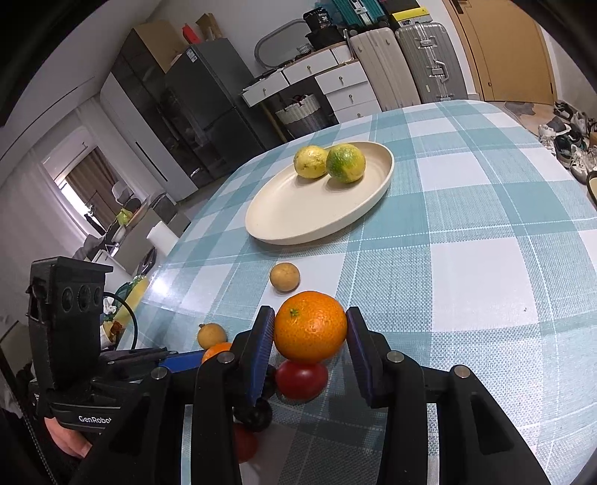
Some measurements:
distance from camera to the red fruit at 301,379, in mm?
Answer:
About 117 millimeters.
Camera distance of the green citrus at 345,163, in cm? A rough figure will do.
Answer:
About 24 centimeters.
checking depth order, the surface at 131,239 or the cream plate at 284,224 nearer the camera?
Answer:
The cream plate at 284,224.
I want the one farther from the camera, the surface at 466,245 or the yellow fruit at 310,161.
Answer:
The yellow fruit at 310,161 sits farther back.
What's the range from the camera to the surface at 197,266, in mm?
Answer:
328 millimeters from the camera.
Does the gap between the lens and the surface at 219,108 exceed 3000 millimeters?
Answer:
No
